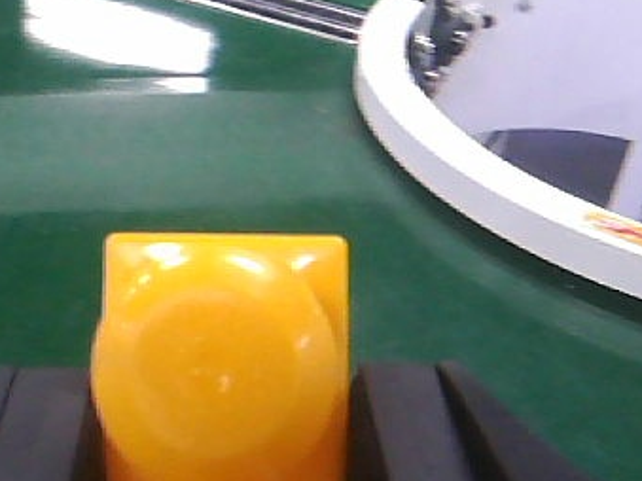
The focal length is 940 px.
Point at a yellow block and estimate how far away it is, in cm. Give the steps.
Location: (222, 330)
Edges: (102, 451), (345, 453)
Size in the image = sqrt((345 - 102)^2 + (453 - 451)^2) = 243 px
True size ≈ 2.9 cm
Depth = focal length * true size / size in the image = 940 * 2.9 / 243 = 11.2 cm
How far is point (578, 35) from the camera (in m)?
1.128
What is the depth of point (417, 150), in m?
0.711
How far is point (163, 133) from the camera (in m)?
0.765
